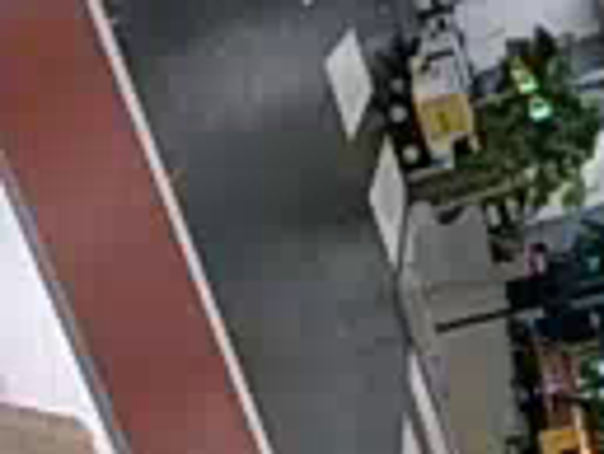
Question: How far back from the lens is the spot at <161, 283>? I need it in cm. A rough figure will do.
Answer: 291 centimeters

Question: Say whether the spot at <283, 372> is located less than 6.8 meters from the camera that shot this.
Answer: yes

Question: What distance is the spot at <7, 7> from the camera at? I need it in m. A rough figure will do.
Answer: 2.44 meters

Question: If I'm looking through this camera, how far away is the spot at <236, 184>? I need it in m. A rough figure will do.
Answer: 3.97 meters

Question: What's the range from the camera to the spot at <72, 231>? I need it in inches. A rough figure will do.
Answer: 96 inches

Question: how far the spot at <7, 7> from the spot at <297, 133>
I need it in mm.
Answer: 3001 millimeters

